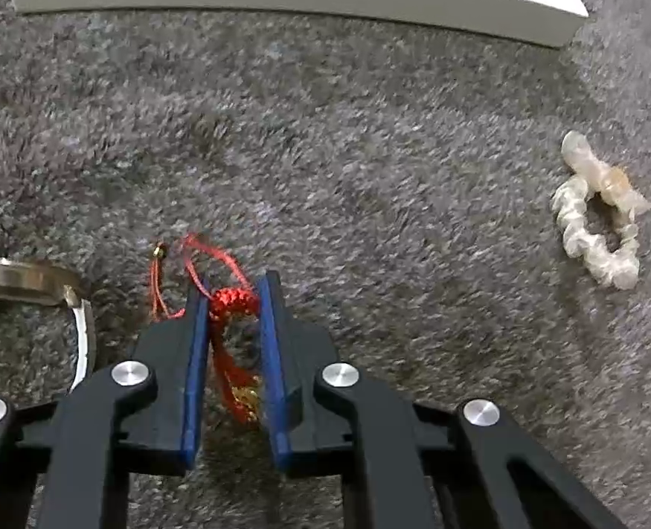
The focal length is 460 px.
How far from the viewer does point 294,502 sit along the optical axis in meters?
0.141

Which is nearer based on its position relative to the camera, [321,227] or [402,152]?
[321,227]

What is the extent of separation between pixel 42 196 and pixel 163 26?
0.097m

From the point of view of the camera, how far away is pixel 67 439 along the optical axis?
0.190 feet

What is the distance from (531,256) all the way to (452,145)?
0.063 meters

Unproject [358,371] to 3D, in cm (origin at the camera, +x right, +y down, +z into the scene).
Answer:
(0.7, 2.0, 8.6)

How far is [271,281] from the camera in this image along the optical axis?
116 mm

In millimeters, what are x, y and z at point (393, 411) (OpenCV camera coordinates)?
(12, 25, 75)

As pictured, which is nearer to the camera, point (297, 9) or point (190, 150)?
point (190, 150)

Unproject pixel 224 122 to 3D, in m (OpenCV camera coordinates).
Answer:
(-0.039, -0.056, 0.171)

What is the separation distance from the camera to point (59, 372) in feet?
0.426

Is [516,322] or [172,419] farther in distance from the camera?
[516,322]

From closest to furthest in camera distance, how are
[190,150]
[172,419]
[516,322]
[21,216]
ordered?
[172,419]
[21,216]
[190,150]
[516,322]

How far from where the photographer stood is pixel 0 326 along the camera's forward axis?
127mm

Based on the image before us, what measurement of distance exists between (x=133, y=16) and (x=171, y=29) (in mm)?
20

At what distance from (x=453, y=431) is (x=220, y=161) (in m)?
0.130

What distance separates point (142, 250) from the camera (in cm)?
14.9

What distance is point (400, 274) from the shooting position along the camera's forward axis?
175mm

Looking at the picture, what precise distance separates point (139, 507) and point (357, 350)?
91mm

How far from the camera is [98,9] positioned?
0.170 meters

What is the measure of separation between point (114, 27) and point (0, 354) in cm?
14.8

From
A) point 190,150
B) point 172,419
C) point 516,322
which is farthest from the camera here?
point 516,322

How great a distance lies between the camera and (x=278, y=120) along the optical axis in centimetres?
17.9
